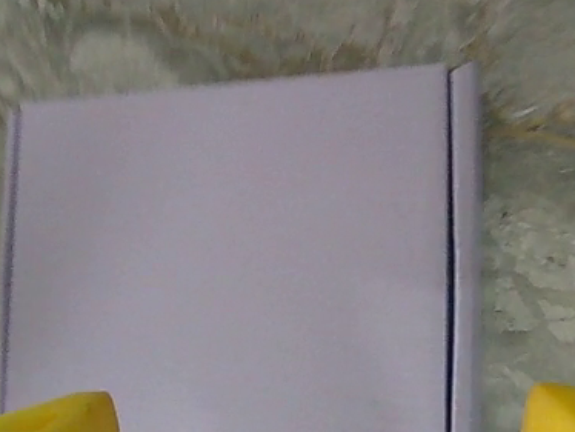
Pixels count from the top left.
farther of the spot at (x=569, y=423) and the spot at (x=53, y=397):
spot at (x=53, y=397)
estimated 3D distance, the spot at (x=140, y=357) to the spot at (x=302, y=114) (millimeters):
111
3D distance between the spot at (x=168, y=131) and the spot at (x=185, y=229) (millimeters):
39
